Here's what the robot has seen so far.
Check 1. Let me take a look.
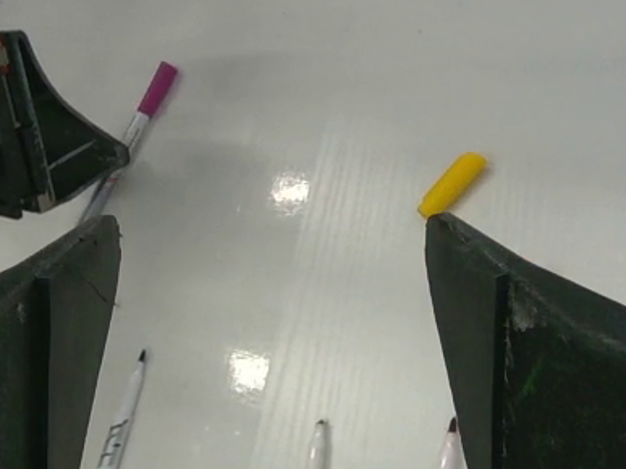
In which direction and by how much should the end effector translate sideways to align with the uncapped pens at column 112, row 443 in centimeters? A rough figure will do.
9 left
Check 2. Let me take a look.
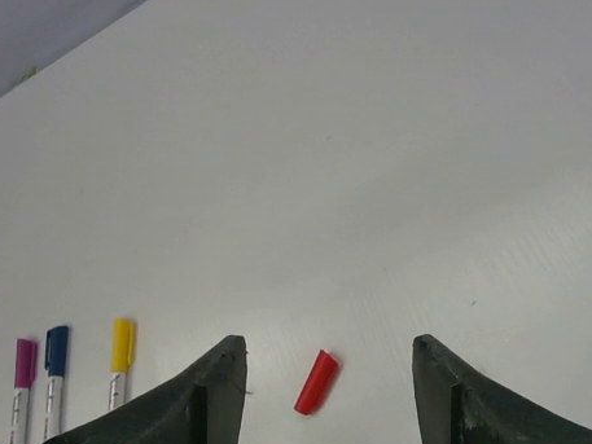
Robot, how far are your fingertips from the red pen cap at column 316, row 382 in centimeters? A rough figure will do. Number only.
17
